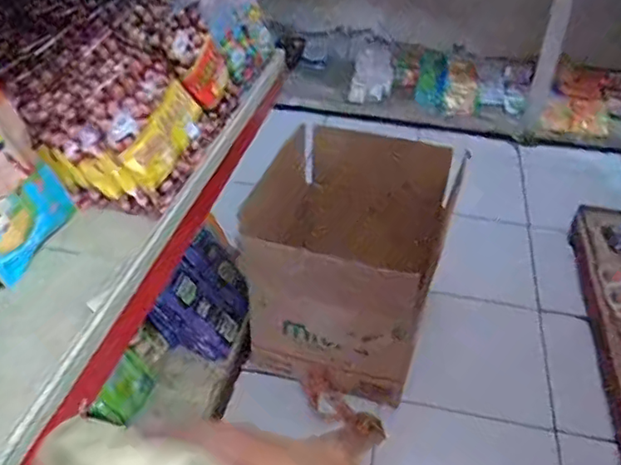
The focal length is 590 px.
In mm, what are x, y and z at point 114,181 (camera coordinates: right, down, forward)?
(-198, -52, 592)

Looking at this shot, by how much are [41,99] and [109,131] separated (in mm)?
78

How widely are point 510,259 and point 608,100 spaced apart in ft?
2.38

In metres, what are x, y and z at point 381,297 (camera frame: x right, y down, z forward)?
(0.109, 0.100, 0.903)

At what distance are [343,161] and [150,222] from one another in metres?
0.61

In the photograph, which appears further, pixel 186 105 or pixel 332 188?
pixel 332 188

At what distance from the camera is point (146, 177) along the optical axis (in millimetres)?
585

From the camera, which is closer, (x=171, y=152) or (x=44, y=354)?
(x=44, y=354)

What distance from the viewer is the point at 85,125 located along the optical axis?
1.858 feet

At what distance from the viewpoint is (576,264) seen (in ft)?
4.23

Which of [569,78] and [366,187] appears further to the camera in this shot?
[569,78]

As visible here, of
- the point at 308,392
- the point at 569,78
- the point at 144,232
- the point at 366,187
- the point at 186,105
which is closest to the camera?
the point at 144,232

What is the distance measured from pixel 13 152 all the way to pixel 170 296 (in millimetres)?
463

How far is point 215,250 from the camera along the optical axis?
3.427ft

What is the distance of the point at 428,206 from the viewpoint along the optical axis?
1151 millimetres

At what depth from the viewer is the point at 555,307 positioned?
1216 mm

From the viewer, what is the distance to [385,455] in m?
0.95

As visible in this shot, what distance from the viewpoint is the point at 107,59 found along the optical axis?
2.152 feet

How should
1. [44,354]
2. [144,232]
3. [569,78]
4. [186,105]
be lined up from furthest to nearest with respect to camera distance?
[569,78] > [186,105] > [144,232] > [44,354]

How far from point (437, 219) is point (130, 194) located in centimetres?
70.8

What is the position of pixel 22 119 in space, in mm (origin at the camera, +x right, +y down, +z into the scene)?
(-270, -106, 551)

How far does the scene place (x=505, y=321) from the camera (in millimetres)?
1248

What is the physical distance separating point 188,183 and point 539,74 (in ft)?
4.95
